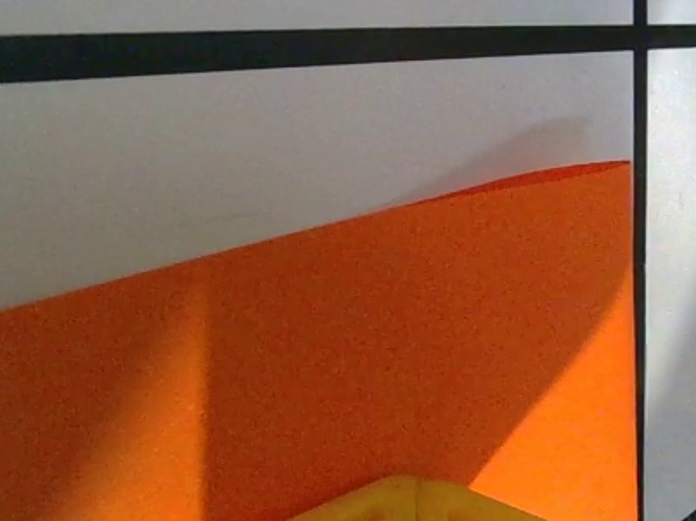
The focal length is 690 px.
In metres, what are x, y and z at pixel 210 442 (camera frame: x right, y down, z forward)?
(-0.015, 0.020, 0.075)

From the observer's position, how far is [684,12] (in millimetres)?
114

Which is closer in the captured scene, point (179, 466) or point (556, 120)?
point (179, 466)

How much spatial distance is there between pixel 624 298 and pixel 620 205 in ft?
0.051

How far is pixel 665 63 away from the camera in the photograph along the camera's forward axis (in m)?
0.113

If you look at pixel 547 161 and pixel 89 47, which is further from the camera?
pixel 547 161

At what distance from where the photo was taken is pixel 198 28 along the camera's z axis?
0.069 metres

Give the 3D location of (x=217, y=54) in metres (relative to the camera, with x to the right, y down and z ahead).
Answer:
(-0.013, -0.021, 0.071)

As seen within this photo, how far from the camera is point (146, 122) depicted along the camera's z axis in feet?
0.223

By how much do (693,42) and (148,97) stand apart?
0.318 feet

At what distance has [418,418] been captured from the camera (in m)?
0.089

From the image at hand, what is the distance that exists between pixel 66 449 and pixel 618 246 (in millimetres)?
81

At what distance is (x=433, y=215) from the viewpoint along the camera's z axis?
0.280ft

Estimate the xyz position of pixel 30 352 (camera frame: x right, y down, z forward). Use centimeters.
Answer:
(-2.9, 0.8, 6.4)

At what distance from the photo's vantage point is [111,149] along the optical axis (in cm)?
6.7

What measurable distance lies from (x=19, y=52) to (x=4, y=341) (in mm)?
25

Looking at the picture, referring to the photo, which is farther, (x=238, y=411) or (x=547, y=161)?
(x=547, y=161)

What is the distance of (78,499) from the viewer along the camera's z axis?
0.225 ft

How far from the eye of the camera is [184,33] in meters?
0.069

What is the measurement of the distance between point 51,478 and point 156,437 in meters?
0.010
